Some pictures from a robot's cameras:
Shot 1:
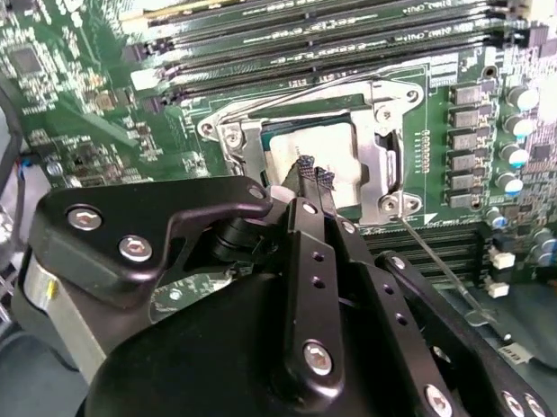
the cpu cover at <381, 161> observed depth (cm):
15.8
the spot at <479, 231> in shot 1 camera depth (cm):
18.1
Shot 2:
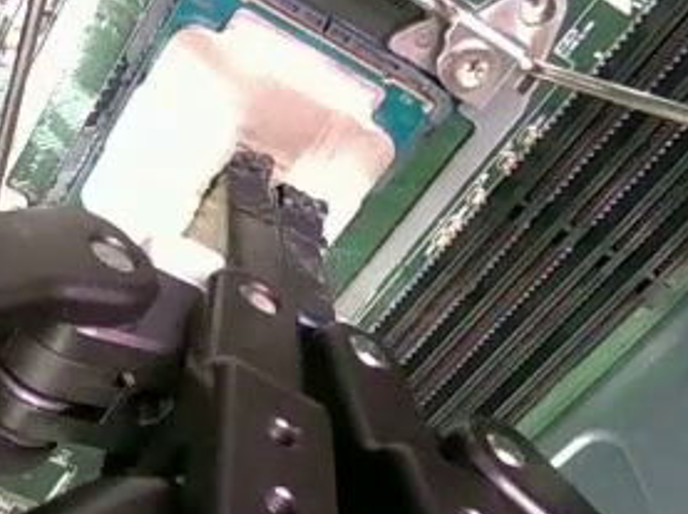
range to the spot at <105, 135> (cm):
16.4
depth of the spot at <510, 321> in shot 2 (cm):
19.8
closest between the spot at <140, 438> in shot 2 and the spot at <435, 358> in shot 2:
spot at <140, 438> in shot 2
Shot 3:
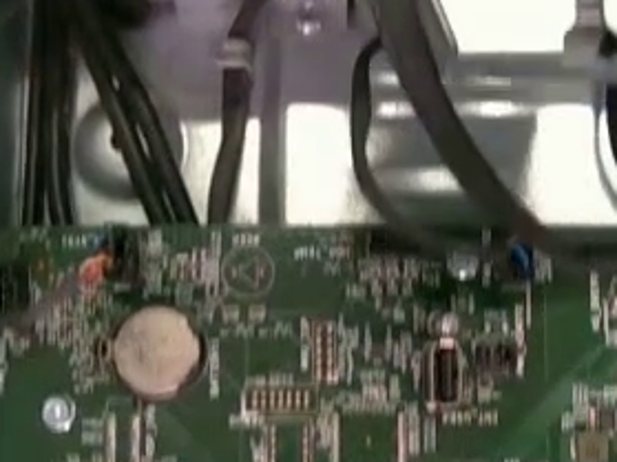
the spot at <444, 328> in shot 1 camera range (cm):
9.7
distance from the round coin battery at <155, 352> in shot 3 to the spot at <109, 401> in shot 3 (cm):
1.7
